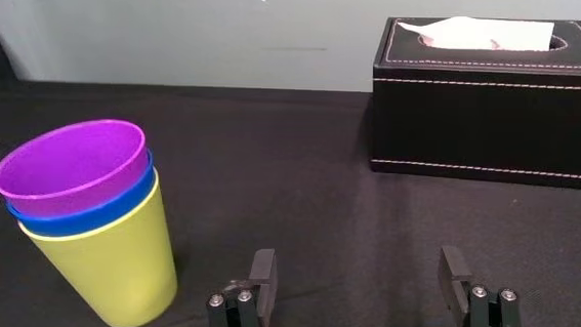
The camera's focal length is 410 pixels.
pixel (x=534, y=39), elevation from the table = 10 cm
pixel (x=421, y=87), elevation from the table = 8 cm
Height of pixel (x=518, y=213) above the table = 0 cm
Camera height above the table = 21 cm
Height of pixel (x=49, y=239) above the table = 8 cm
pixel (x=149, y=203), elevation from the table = 8 cm
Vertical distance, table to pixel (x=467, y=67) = 10 cm
